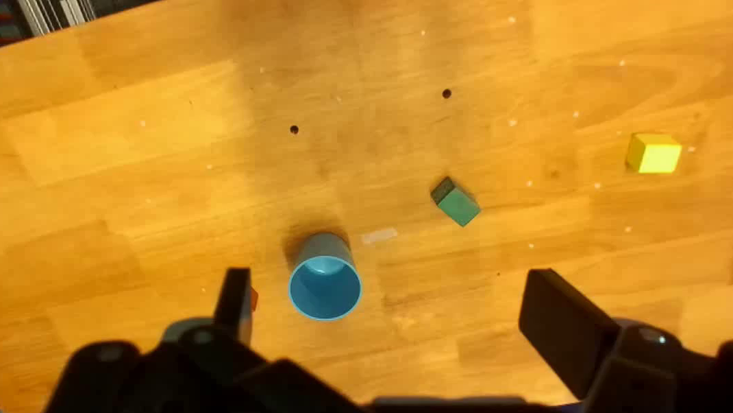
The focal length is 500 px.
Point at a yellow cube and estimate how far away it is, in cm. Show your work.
Position in the image: (655, 153)
Edges: (654, 134), (654, 173)
Size in pixels = 173 - 134 = 39 px
True size ~ 4.1 cm
Depth = focal length * true size / size in pixels = 500 * 4.1 / 39 = 52.6 cm
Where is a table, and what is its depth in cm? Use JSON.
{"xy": [169, 172], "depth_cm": 58.6}
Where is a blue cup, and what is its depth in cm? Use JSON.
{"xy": [325, 278], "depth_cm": 61.3}
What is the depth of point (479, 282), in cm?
62.4
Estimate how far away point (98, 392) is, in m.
0.094
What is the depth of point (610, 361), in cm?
9.9
